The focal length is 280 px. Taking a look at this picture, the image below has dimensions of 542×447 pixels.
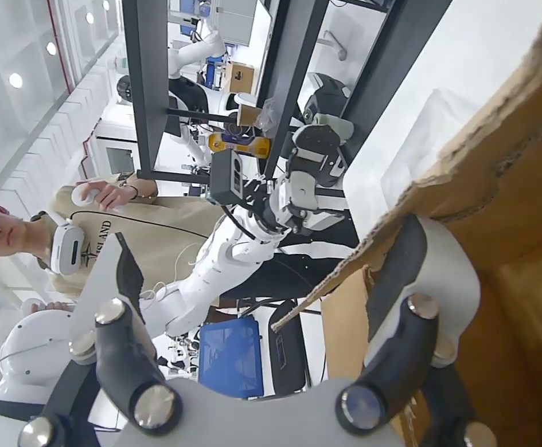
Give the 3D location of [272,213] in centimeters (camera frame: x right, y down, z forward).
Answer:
(0.1, -1.0, 39.5)

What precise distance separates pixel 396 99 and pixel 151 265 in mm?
752

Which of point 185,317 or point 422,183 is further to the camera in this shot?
point 185,317

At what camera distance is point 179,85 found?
139.8 cm

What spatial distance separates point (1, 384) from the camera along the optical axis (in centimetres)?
39.3

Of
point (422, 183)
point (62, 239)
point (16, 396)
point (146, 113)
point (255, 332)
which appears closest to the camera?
point (422, 183)

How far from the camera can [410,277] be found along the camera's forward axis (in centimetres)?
7.8

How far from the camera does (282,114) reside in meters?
0.607

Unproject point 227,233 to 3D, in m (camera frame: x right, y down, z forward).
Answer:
(-0.078, 0.023, 0.493)

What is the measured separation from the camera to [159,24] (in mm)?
593

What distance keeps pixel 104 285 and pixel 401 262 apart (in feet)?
0.313

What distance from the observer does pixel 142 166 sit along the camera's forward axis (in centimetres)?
68.0

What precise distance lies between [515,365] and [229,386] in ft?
4.439

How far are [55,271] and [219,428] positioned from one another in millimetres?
958

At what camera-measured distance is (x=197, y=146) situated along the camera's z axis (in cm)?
159.3

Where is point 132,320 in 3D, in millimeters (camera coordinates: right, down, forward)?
(-38, 27, 78)

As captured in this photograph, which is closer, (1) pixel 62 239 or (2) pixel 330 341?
(2) pixel 330 341

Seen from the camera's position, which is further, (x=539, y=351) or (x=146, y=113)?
(x=146, y=113)

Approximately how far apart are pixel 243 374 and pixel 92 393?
4.881ft

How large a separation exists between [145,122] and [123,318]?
0.618 metres

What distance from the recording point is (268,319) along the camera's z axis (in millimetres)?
1533

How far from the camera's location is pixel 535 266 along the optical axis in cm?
25.6

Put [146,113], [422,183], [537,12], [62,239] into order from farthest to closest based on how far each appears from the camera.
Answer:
[62,239] → [146,113] → [537,12] → [422,183]
